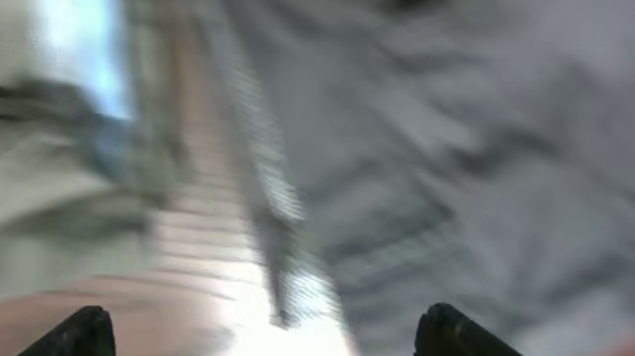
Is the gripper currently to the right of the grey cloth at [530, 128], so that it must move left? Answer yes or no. no
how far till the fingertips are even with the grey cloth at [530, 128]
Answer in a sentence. In the gripper's forward direction, the gap from the tips to the grey cloth at [530, 128] measures 13.6cm.
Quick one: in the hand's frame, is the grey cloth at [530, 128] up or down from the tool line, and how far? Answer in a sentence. The TCP, moving up or down in the tool frame to center on the grey cloth at [530, 128], needs to go 2.0cm down.
